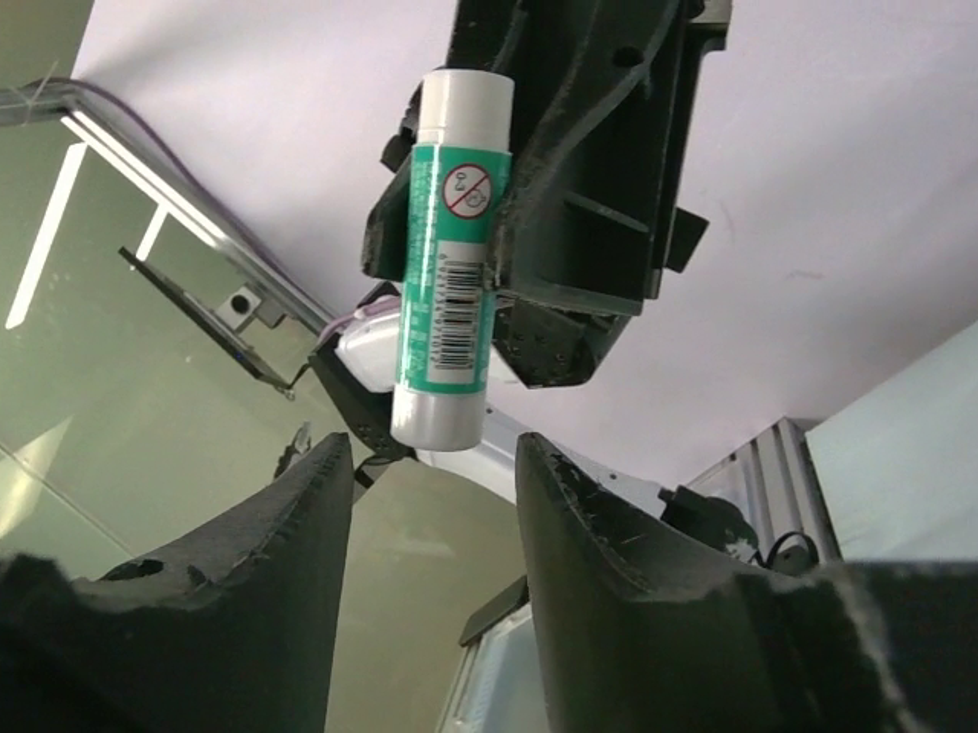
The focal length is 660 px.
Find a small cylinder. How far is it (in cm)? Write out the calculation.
Position in the image: (463, 130)
Opposite edges: (436, 449), (468, 70)
Size in pixels = √((468 − 436)² + (449 − 70)²) = 380 px
True size ≈ 7.3 cm
Depth = focal length × true size / size in pixels = 660 × 7.3 / 380 = 12.7 cm
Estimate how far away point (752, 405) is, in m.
0.734
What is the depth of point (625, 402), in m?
0.784
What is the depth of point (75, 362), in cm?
134.8
